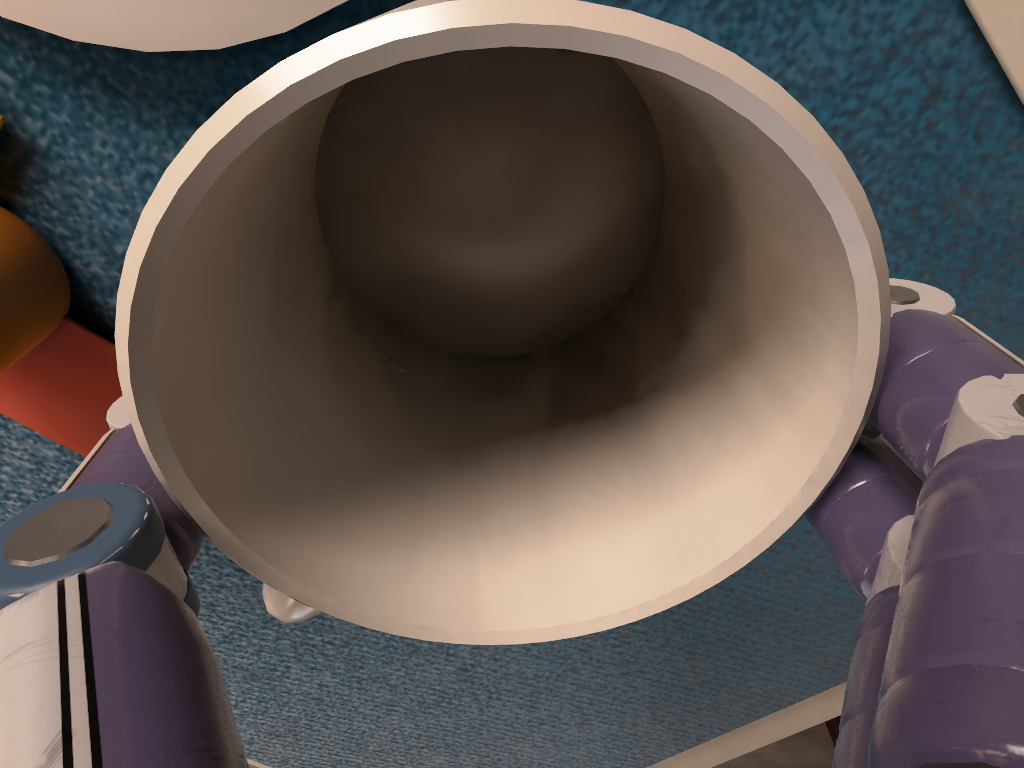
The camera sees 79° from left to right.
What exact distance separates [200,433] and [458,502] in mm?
58

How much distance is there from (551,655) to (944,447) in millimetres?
488

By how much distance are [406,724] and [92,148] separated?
1.722 ft

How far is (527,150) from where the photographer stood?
150mm

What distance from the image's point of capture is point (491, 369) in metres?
0.178

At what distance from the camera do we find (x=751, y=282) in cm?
11.2

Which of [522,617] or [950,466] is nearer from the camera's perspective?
[950,466]

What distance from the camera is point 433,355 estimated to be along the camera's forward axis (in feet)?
0.581

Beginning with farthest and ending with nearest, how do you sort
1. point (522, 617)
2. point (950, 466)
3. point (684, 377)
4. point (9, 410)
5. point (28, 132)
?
point (9, 410), point (28, 132), point (684, 377), point (522, 617), point (950, 466)

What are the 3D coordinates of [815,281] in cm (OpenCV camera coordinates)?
(4.3, -1.4, 8.7)

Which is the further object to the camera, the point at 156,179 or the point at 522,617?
the point at 156,179

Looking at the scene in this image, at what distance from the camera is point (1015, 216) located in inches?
11.62

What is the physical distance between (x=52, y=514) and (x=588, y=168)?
12.8 cm

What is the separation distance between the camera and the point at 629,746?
0.598m

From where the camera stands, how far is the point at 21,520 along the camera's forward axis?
0.080 m

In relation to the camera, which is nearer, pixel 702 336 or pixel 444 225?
pixel 702 336

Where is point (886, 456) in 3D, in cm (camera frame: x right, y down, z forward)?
(6.0, 1.2, 9.9)

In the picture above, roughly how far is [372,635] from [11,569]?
464mm

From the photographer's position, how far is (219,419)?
9.7 cm

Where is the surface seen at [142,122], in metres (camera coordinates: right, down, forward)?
(-0.164, -0.116, 0.275)

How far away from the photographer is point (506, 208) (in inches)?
6.23

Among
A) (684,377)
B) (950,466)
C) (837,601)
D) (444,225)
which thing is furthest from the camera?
(837,601)
